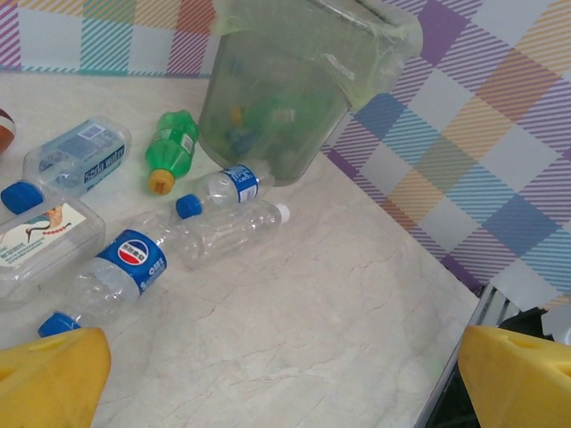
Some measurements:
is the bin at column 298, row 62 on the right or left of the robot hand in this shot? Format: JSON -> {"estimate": "right"}
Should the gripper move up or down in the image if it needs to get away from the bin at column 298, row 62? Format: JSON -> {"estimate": "down"}
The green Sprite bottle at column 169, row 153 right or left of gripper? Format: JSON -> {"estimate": "left"}
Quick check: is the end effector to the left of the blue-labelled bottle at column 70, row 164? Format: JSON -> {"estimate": false}
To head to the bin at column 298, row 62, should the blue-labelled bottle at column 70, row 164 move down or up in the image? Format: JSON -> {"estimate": "up"}
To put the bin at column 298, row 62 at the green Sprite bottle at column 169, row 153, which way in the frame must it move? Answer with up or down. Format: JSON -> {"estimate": "down"}
